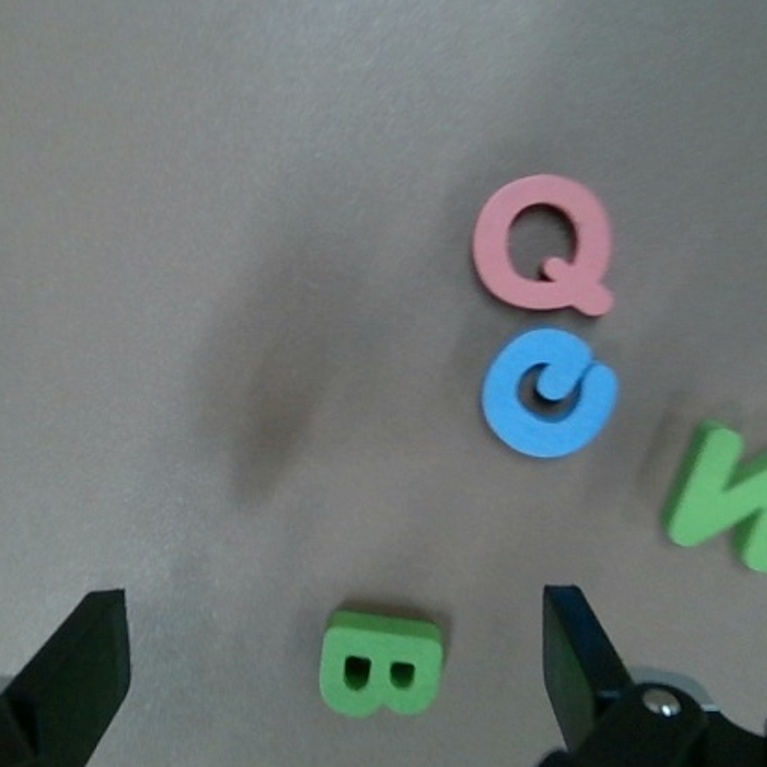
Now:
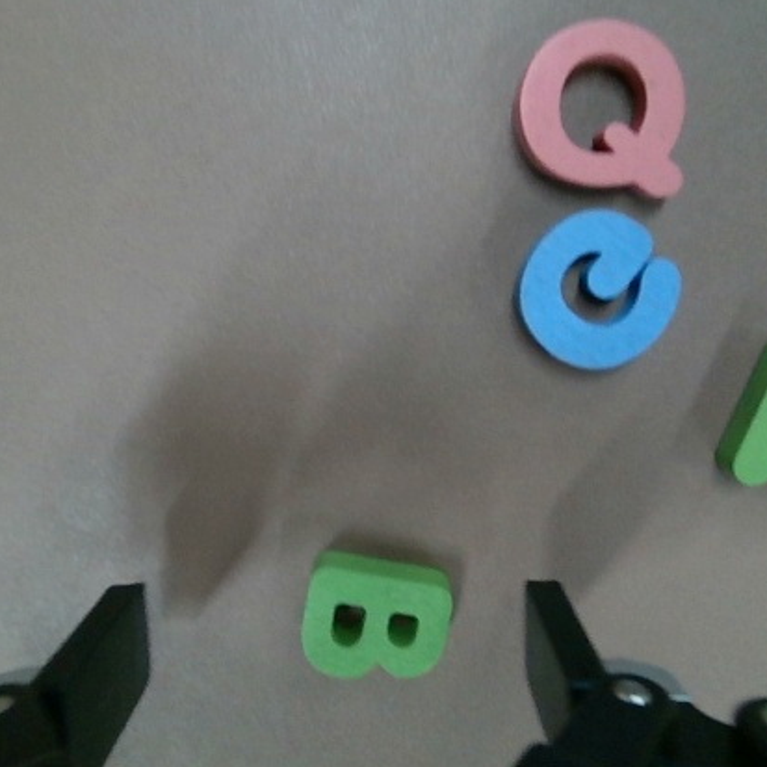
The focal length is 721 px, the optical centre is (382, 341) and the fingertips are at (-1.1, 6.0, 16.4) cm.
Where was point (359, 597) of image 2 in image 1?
[365, 650]
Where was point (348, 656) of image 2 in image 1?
[358, 698]
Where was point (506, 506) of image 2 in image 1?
[484, 569]
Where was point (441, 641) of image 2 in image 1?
[434, 683]
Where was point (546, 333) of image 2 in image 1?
[506, 430]
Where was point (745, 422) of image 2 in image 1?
[678, 494]
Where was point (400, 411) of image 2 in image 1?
[390, 495]
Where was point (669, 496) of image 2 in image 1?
[621, 556]
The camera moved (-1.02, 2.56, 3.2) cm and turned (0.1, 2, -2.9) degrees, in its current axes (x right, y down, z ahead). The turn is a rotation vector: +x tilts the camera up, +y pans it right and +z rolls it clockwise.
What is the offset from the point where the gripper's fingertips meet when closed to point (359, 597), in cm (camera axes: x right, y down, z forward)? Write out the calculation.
In image 1: (365, 650)
Lens distortion: small
Without the rotation = (365, 650) rotated by (-0.1, -2, 2.9) degrees = (324, 650)
Shift in y = 650 − 597 = 53 px
Pixels from centre = 650 − 341 = 309 px
Depth = (focal length × move down − pixels from centre × move ahead) / shift = (721 × 2.56 − 309 × 3.2) / 53 = (1845.76 − 988.8) / 53 = 856.96 / 53 = 16.2 cm
Right of the camera = (x − centre x) × depth / focal length = (359 − 382) × 16.2 / 721 = -0.5 cm
Down from the camera = (y − centre y) × depth / focal length = (597 − 341) × 16.2 / 721 = 5.8 cm
From the fingertips = (right, down, depth) − fingertips = (-0.5, 5.8, 16.2) − (-1.1, 6.0, 16.4) = (0.6, -0.2, -0.2) cm
Between the fingers? yes
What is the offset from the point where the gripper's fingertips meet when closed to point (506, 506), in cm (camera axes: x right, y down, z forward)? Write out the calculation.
In image 1: (484, 569)
Lens distortion: small
Without the rotation = (484, 569) rotated by (-0.1, -2, 2.9) degrees = (447, 574)
Shift in y = 574 − 506 = 68 px
Pixels from centre = 574 − 341 = 233 px
Depth = (focal length × move down − pixels from centre × move ahead) / shift = (721 × 2.56 − 233 × 3.2) / 68 = (1845.76 − 745.6) / 68 = 1100.16 / 68 = 16.2 cm
Right of the camera = (x − centre x) × depth / focal length = (506 − 382) × 16.2 / 721 = 2.8 cm
Down from the camera = (y − centre y) × depth / focal length = (506 − 341) × 16.2 / 721 = 3.7 cm
From the fingertips = (right, down, depth) − fingertips = (2.8, 3.7, 16.2) − (-1.1, 6.0, 16.4) = (3.9, -2.3, -0.2) cm
Between the fingers? no
